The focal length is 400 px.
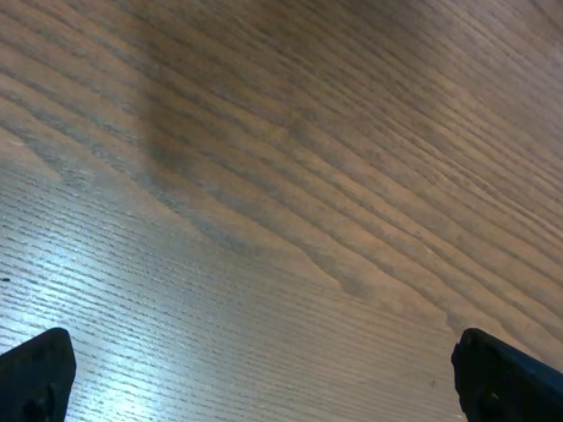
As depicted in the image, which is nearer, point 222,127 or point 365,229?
point 222,127

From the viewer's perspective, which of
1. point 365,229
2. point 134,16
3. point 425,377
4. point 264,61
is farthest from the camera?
point 425,377

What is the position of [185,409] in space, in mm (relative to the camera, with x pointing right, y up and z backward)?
(-55, -113, -223)

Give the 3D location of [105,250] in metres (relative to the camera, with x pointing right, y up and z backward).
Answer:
(-0.088, -0.020, -0.195)

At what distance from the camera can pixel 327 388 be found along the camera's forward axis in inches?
9.71

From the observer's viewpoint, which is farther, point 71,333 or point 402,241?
point 402,241

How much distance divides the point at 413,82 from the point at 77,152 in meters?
0.179

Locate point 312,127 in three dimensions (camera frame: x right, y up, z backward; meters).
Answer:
(0.016, 0.044, -0.213)

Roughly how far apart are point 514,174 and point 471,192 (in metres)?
0.032

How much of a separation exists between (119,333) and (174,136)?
107mm

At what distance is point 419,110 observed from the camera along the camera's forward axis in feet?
0.749

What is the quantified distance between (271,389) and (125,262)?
11.5cm

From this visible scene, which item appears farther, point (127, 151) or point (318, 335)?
point (318, 335)

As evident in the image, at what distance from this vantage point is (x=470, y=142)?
0.242m

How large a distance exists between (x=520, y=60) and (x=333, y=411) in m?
0.242

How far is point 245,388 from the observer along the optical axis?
23.1 cm

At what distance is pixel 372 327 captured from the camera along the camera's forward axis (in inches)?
9.74

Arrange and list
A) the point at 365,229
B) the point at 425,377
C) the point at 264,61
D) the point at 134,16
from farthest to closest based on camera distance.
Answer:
the point at 425,377, the point at 365,229, the point at 264,61, the point at 134,16

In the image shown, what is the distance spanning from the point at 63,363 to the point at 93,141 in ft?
0.403

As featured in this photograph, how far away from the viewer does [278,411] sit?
0.240 meters

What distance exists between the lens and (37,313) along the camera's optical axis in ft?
0.627

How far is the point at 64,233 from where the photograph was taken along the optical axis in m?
0.187

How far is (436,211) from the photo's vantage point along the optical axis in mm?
244
